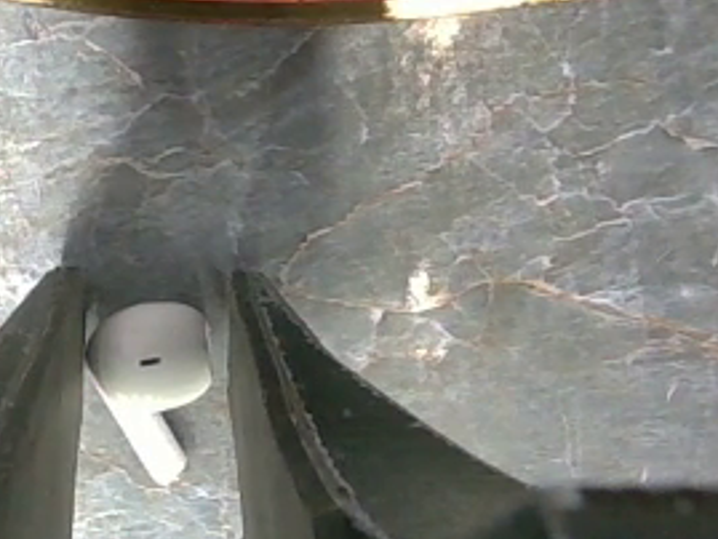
What is the distance between the spot at [407, 481] and the white earbud @ [148, 361], measured point to point? 8 centimeters.
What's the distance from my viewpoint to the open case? No open case visible.
Is the spot at [124, 457] more than 11 centimeters from where the picture was taken? Answer yes or no. Yes.
How far from the camera would you say the spot at [711, 318] is? 16 centimeters.
